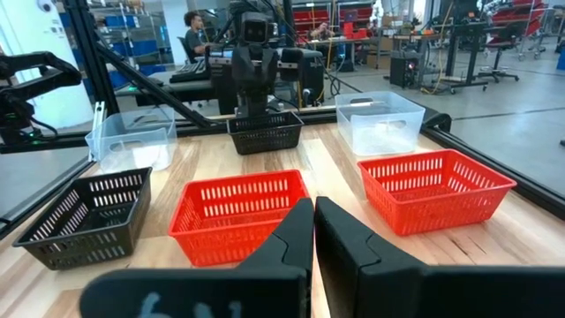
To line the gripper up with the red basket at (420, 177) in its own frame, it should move 18.5 cm to the right and 11.3 cm down.
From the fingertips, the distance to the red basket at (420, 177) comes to 36.3 cm.
